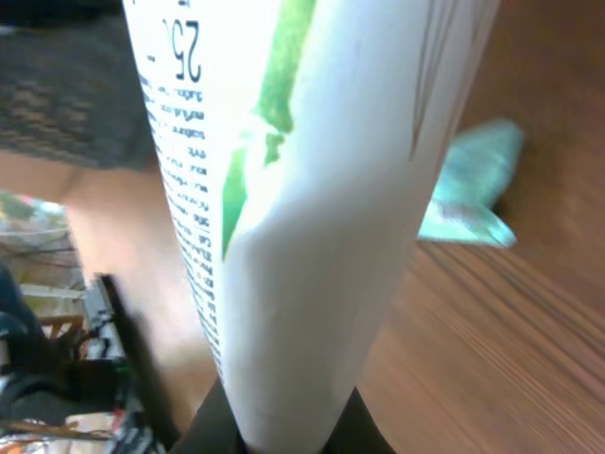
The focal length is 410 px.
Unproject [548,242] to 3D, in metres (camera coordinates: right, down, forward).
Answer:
(0.151, 0.010, 0.259)

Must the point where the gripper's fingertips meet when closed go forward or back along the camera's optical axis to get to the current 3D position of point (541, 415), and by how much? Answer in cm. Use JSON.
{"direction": "forward", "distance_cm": 14.7}

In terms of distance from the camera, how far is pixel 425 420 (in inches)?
11.07

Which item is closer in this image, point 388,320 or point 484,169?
point 484,169

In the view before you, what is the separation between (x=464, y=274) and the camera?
28.6 cm

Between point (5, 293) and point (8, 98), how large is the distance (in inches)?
59.09

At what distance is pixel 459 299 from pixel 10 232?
8.879 feet

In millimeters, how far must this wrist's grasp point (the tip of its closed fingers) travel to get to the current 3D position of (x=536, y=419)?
218

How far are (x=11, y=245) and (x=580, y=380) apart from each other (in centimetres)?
268.6

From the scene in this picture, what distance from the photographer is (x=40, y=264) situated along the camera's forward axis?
221.4 centimetres

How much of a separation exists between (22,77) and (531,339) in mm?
571

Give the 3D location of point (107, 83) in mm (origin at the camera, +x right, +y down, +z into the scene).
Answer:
(-261, -192, 529)

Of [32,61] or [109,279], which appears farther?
[109,279]

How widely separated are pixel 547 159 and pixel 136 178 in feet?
1.87

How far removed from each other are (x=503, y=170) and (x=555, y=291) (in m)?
0.08

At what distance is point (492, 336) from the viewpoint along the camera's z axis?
267 mm

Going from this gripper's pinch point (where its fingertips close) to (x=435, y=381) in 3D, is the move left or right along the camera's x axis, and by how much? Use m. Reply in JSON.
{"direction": "right", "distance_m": 0.096}

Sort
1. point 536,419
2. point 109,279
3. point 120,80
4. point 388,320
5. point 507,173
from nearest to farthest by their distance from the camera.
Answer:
1. point 536,419
2. point 507,173
3. point 388,320
4. point 120,80
5. point 109,279

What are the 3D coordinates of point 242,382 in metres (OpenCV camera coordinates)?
(-0.009, 0.023, 0.061)

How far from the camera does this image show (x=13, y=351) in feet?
1.29

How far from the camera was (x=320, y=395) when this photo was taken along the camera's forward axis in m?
0.06

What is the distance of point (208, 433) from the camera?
0.06 m

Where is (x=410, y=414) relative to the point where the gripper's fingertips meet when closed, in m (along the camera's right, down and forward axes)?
(0.081, 0.096, 0.194)

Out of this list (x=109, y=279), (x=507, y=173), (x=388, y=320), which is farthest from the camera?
(x=109, y=279)

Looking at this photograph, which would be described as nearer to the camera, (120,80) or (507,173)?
(507,173)

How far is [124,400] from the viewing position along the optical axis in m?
0.48

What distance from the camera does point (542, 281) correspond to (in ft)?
0.84
